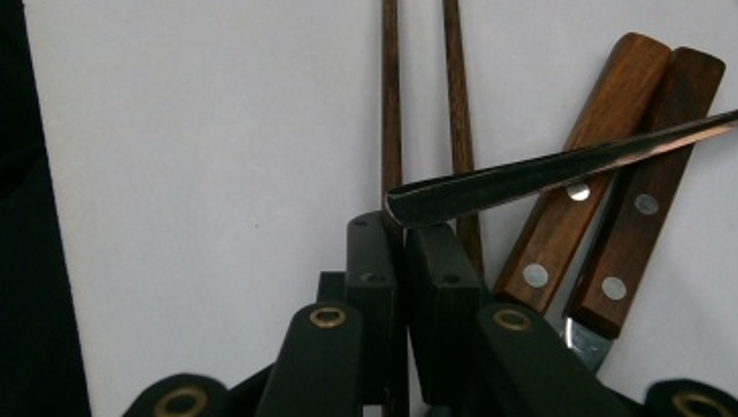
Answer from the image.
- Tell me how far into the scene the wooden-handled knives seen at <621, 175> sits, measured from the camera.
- Its depth is about 0.127 m.
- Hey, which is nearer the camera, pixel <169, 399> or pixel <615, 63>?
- Pixel <169, 399> is nearer.
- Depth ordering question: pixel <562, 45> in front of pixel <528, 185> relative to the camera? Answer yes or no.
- No
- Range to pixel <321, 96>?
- 0.138 m or so.
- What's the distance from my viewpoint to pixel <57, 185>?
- Close to 0.122 m.
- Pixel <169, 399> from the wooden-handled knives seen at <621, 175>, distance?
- I get 0.126 m.
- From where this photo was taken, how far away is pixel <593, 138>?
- 0.127 m.
